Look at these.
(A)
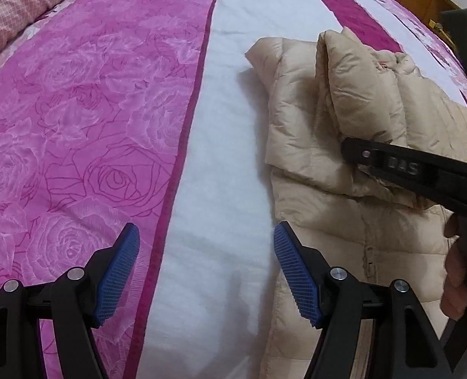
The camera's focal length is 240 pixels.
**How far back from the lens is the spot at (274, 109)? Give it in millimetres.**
195 mm

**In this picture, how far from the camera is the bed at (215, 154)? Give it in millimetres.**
210 mm

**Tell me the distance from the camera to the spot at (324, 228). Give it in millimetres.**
169 mm

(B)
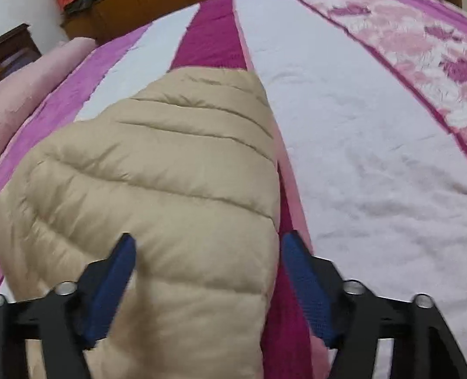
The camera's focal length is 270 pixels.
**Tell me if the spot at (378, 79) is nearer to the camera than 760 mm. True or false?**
true

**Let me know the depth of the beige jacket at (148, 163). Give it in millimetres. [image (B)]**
151 mm

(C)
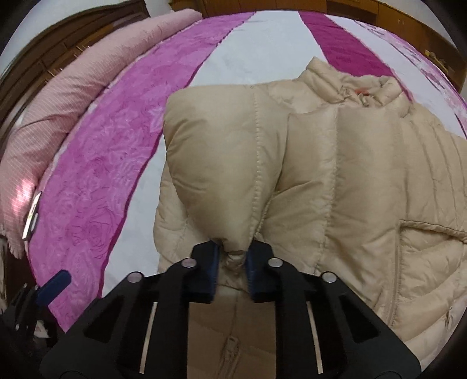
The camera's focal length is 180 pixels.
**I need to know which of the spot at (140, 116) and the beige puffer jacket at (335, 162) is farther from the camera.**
the spot at (140, 116)

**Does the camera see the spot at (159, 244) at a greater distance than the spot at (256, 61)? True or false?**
false

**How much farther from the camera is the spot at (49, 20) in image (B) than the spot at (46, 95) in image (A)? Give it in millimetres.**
1272 mm

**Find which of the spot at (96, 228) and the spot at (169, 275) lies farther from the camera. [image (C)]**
the spot at (96, 228)

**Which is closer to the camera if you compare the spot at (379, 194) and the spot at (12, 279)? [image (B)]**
the spot at (12, 279)

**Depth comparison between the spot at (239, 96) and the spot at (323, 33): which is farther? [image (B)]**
the spot at (323, 33)

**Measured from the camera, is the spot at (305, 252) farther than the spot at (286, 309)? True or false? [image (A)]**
false

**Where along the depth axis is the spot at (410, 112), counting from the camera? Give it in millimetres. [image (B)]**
255 mm

